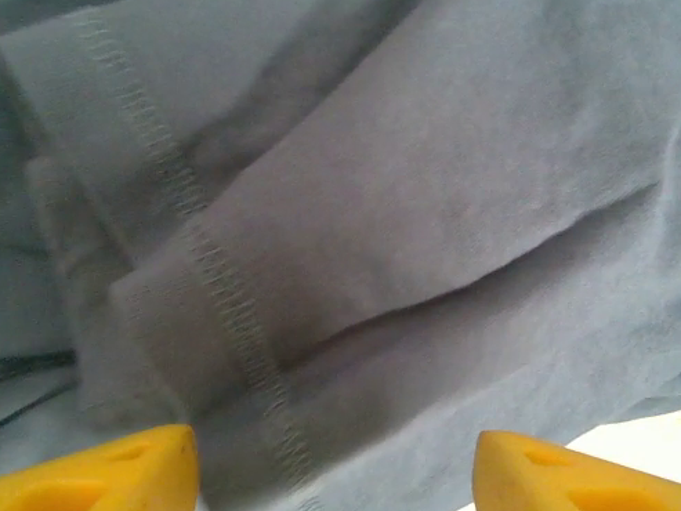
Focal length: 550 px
The t-shirt at (452,198): more than 2.6 in from the lens or not? Answer: Yes
From this vantage point, how far off is the spot at (333,46), in inches? No need to be exact. Answer: Maybe 5 in.
Estimate the real-world distance between the spot at (540,75) and the spot at (212,163). Give it in inches. No need to be exact. Answer: The distance is about 3 in.
